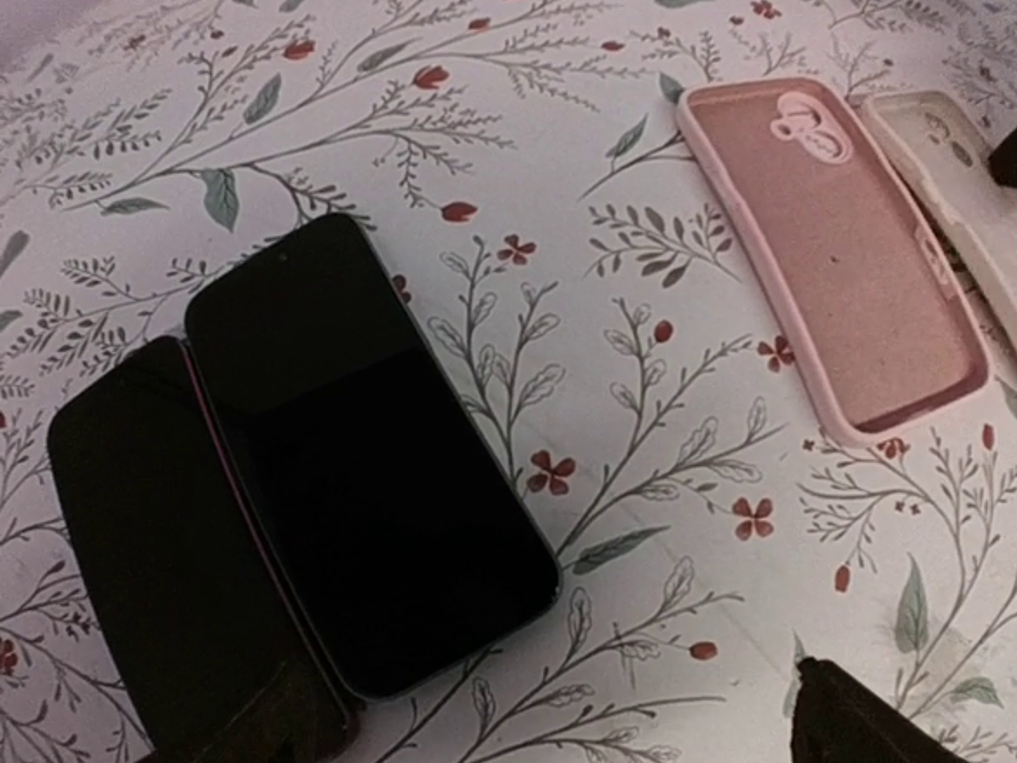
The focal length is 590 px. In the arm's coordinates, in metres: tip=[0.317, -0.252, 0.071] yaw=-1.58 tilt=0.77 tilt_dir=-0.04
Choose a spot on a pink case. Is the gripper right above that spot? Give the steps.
Pink case: at (861, 288)
Where the gripper would land: (546, 659)
Error right in the picture ≈ 0.112 m
Error up in the picture ≈ 0.116 m
Picture right, in the arm's axes = (cos(yaw), sin(yaw)) = (cos(-1.58), sin(-1.58)) = (-0.009, -1.000)
Picture up, in the arm's axes = (-sin(yaw), cos(yaw)) = (1.000, -0.009)
Move = error right * picture right + error up * picture up = 0.112 * (-0.009, -1.000) + 0.116 * (1.000, -0.009) = (0.115, -0.113) m
New position = tip + move = (0.317, -0.252) + (0.115, -0.113) = (0.432, -0.365) m
Distance to move = sqrt(0.115^2 + (-0.113)^2) = 0.161 m
Lined up (within 0.02 m)? 0.161 >= 0.02, so no
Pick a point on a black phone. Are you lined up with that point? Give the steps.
Black phone: at (410, 552)
Where the gripper would land: (546, 659)
Error right in the picture ≈ -0.037 m
Error up in the picture ≈ 0.030 m
Picture right, in the arm's axes = (cos(yaw), sin(yaw)) = (cos(-1.58), sin(-1.58)) = (-0.009, -1.000)
Picture up, in the arm's axes = (-sin(yaw), cos(yaw)) = (1.000, -0.009)
Move = error right * picture right + error up * picture up = -0.037 * (-0.009, -1.000) + 0.030 * (1.000, -0.009) = (0.030, 0.037) m
New position = tip + move = (0.317, -0.252) + (0.030, 0.037) = (0.347, -0.215) m
Distance to move = sqrt(0.030^2 + 0.037^2) = 0.048 m
Lined up (within 0.02 m)? 0.048 >= 0.02, so no
